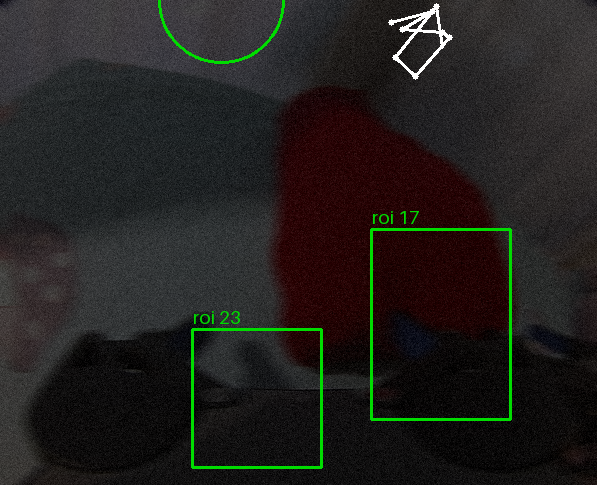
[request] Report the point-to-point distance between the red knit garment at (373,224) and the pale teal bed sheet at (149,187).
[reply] about 20.0cm
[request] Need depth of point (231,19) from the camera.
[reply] about 32.0cm
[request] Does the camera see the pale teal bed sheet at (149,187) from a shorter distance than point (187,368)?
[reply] no
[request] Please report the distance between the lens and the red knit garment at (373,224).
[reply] about 15.3cm
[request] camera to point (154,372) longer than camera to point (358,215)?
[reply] no
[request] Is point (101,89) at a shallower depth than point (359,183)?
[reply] no
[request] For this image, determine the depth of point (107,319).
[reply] about 15.1cm
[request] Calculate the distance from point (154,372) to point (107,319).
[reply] about 11.7cm
